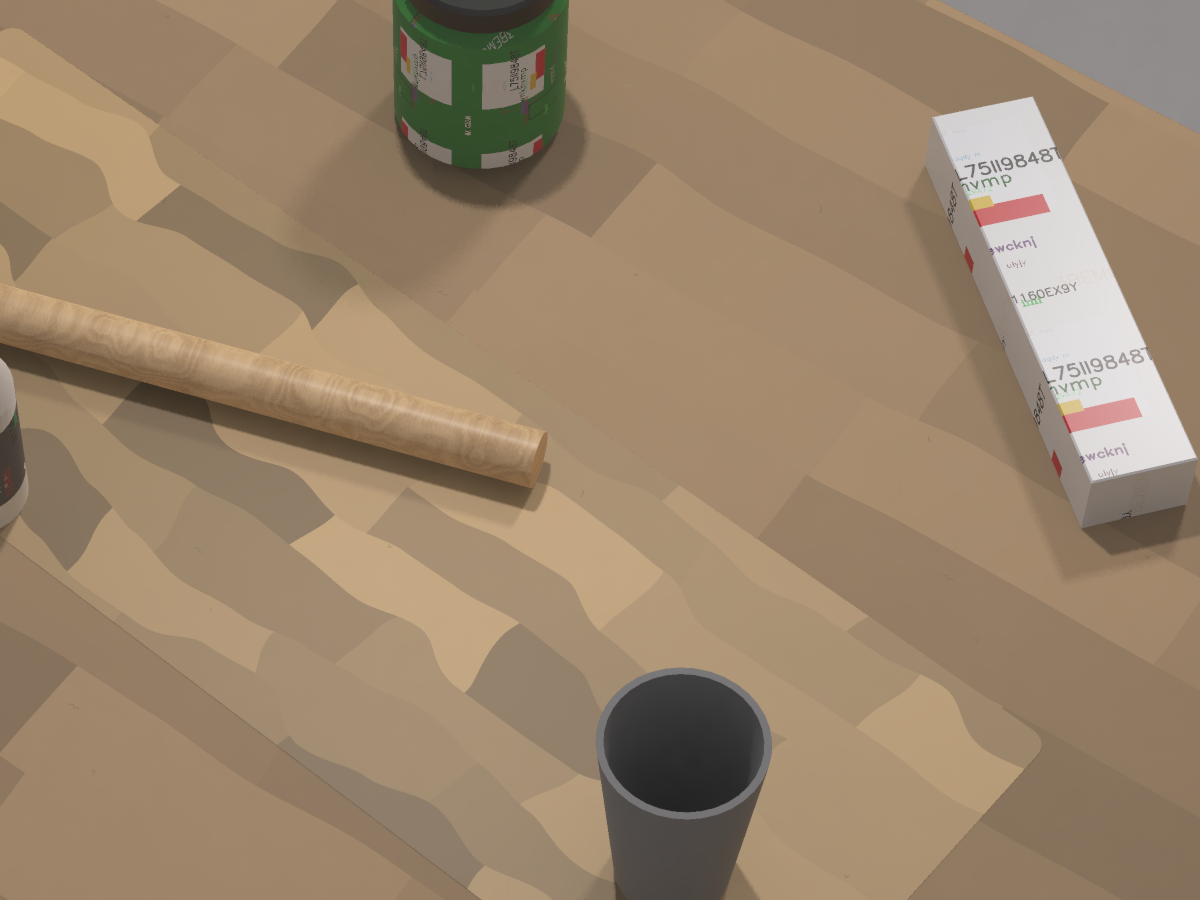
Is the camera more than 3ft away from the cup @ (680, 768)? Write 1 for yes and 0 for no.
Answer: 1
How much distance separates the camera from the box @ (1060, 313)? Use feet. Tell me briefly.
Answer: About 5.7ft from the camera.
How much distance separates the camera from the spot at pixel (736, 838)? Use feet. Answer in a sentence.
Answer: The camera is 5.1ft from the spot at pixel (736, 838).
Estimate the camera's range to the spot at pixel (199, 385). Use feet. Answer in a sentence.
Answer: The depth is 5.7ft.
